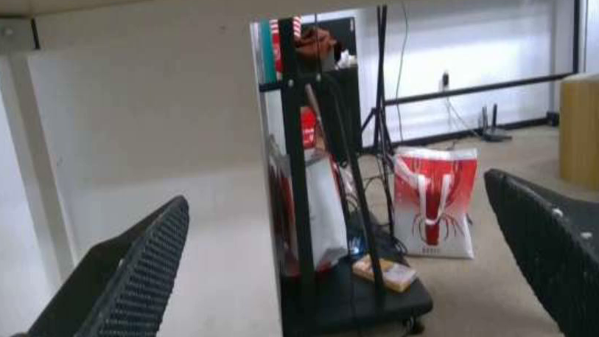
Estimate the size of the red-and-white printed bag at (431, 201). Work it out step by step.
Actual size ≈ 26.7 cm
Opposite edges: (394, 200), (468, 203)
Size in the image = sqrt((468 - 394)^2 + (203 - 200)^2) = 74 px
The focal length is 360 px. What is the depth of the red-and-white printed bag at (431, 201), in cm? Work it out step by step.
Distance = focal length * actual size / size in the image = 360 * 26.7 / 74 = 129.9 cm
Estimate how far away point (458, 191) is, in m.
1.325
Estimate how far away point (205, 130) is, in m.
0.830
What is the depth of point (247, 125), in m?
0.837
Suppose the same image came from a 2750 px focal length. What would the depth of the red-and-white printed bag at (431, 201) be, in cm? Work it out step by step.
Distance = focal length * actual size / size in the image = 2750 * 26.7 / 74 = 992.2 cm
